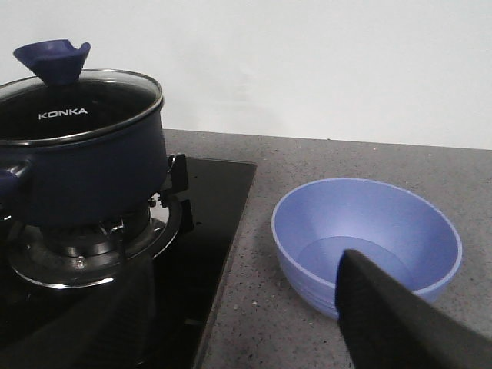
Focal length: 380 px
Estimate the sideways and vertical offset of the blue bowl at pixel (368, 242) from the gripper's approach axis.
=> Go 12.4 centimeters to the right and 12.7 centimeters down.
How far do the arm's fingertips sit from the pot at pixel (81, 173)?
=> 22.6 centimeters away.
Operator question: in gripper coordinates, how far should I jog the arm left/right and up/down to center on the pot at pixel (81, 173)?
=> To line the gripper up with the pot at pixel (81, 173) in its own frame, it should move 13.0 centimeters to the left and 3.1 centimeters down.
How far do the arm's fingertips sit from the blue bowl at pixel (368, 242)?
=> 29.5 centimeters away.
